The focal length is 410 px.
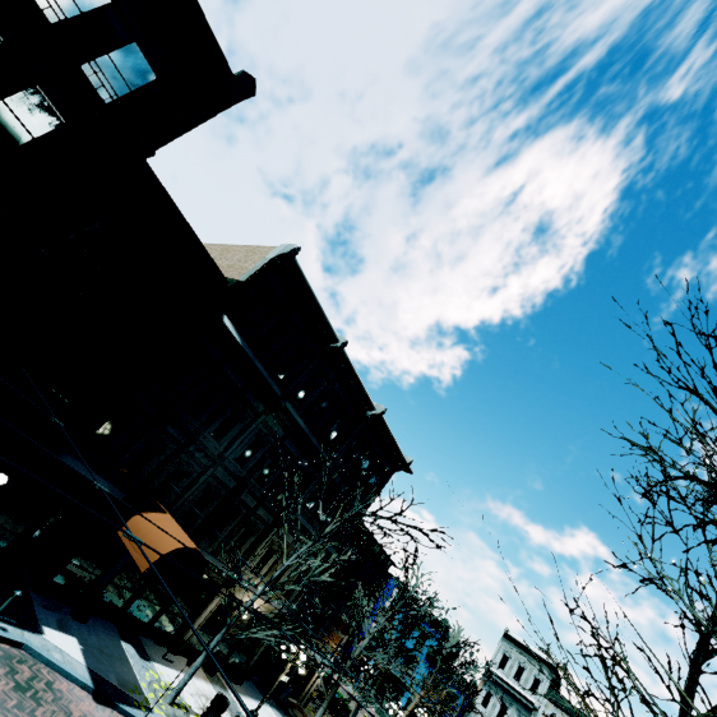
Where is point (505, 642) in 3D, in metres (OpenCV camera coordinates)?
(15.31, 29.72, 41.91)

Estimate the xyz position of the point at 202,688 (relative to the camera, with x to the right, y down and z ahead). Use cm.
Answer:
(-631, 1332, 1600)

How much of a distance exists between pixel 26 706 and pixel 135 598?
6654 mm

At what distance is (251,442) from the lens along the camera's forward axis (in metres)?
17.9

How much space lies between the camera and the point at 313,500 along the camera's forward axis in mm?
20962

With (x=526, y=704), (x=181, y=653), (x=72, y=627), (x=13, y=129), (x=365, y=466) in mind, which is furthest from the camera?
(x=526, y=704)

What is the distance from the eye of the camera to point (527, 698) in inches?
1495

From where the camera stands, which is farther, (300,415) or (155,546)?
(300,415)

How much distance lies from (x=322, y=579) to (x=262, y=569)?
515cm

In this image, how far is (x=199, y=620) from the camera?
1727cm

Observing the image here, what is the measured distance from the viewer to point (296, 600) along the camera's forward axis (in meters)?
21.4

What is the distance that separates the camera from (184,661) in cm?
1688

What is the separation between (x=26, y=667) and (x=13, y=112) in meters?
13.9

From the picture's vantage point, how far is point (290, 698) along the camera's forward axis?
23585 millimetres

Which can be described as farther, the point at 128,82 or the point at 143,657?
the point at 143,657

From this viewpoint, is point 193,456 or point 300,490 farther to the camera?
point 300,490

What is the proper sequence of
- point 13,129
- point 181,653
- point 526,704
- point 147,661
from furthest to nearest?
point 526,704, point 181,653, point 147,661, point 13,129

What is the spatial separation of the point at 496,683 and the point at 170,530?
43.2 m

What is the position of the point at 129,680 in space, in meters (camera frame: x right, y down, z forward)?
(-7.29, 10.27, 12.61)

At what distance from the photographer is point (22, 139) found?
34.2 ft

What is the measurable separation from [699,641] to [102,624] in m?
18.1

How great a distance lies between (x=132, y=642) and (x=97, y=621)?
1.60 metres

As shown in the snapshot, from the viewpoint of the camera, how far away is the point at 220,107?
13.2m
